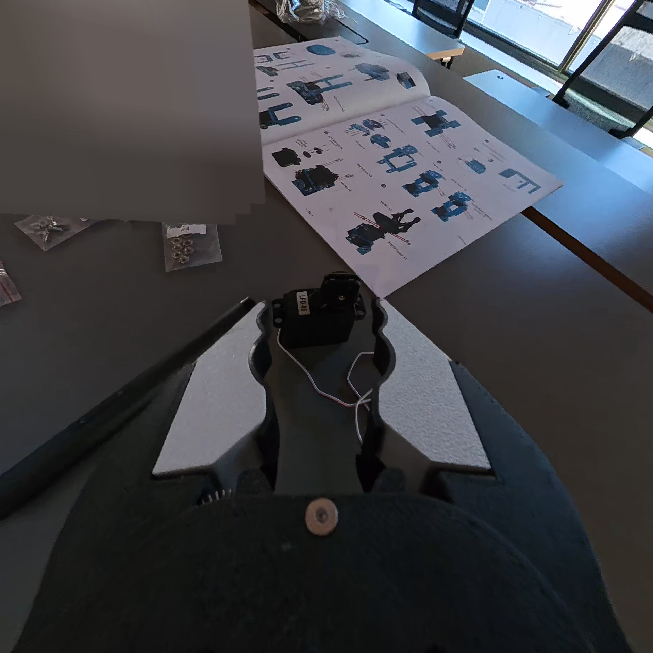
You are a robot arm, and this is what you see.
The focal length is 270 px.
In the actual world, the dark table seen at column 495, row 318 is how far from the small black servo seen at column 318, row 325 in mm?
About 145 mm.
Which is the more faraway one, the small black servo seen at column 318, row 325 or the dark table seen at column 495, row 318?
The dark table.
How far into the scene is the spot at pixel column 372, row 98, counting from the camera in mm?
About 336 mm.
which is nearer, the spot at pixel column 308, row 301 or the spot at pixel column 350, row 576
The spot at pixel column 350, row 576.
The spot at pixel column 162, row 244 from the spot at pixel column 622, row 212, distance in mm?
About 457 mm.
